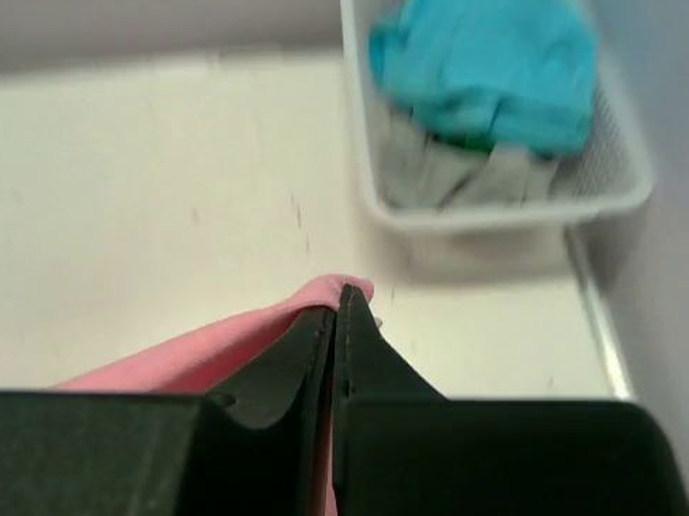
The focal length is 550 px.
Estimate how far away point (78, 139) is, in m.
0.641
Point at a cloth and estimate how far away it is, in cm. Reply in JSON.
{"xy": [485, 54], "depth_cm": 55.4}
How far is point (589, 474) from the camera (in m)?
0.031
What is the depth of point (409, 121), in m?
0.615
